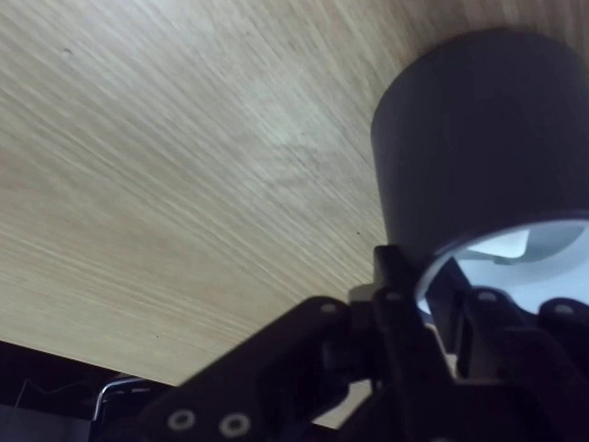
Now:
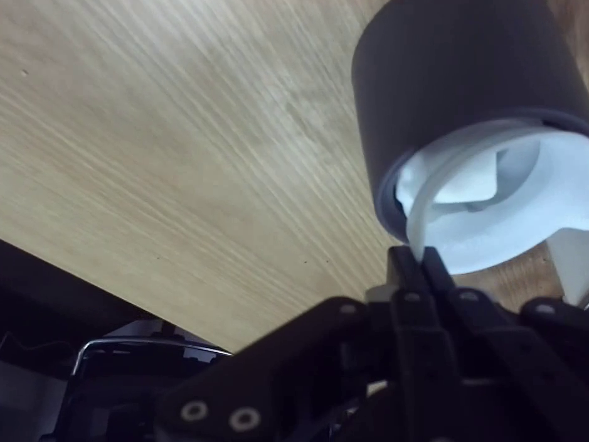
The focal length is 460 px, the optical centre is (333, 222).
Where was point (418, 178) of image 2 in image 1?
hidden
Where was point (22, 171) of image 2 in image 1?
[8, 281]
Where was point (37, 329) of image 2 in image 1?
[55, 374]
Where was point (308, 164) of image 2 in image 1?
[295, 240]
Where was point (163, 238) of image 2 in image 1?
[160, 319]
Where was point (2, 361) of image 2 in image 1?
[25, 409]
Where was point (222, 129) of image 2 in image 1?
[203, 222]
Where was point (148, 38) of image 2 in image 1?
[114, 156]
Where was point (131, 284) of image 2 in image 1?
[134, 360]
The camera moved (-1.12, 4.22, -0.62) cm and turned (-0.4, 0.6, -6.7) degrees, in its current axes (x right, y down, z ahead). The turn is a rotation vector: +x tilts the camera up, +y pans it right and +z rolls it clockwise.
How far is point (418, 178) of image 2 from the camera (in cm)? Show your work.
Match in image 1: hidden, so can't triangulate
Depth ≈ 15.8 cm
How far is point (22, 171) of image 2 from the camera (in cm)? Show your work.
Match in image 1: (8, 281)
Lens distortion: small
Corrected for the turn = (8, 281) rotated by (0.4, -0.6, 6.7) degrees = (-4, 239)
Parallax in y = 239 - 171 = 68 px
Pixels from centre = 239 - 222 = 17 px
Depth = (focal length * move down - pixels from centre * move ahead) / parallax = (460 * 4.22 - 17 * (-0.62)) / 68 = (1941.2 - (-10.54)) / 68 = 1951.74 / 68 = 28.7 cm
